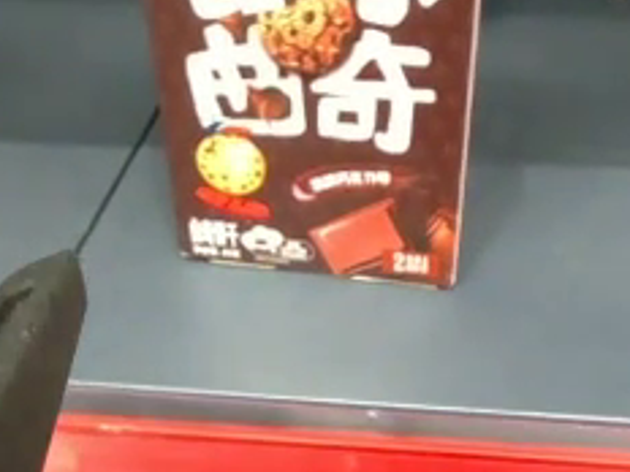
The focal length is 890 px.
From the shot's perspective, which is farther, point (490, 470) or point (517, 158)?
point (517, 158)

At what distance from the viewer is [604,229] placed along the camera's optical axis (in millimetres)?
312

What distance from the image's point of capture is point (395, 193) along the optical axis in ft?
0.897

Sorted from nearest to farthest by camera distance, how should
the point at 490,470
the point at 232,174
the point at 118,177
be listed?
the point at 490,470 < the point at 232,174 < the point at 118,177

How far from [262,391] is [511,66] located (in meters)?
0.244

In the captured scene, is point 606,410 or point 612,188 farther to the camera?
point 612,188

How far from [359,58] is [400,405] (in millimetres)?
98

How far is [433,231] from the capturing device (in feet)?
0.910

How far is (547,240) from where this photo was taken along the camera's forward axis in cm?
30.8

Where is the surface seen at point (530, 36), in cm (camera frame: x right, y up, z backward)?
(11.0, 10.3, -46.0)

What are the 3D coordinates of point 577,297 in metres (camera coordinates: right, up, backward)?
(0.084, -0.020, -0.280)

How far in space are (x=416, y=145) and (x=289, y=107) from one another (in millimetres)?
39

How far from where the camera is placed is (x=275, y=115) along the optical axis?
26.9cm

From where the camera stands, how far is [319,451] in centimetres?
24.1

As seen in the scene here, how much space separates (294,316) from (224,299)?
25 millimetres

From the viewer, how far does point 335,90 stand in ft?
0.858

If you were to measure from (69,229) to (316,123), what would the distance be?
0.108 m

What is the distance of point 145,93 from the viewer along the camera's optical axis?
408 millimetres

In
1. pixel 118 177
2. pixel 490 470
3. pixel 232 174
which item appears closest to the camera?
pixel 490 470

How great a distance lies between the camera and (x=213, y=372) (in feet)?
0.843

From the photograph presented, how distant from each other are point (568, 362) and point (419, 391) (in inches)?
1.84

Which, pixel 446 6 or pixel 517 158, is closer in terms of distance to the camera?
pixel 446 6

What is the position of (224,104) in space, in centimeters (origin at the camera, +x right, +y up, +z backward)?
(-2.7, 3.9, -27.2)
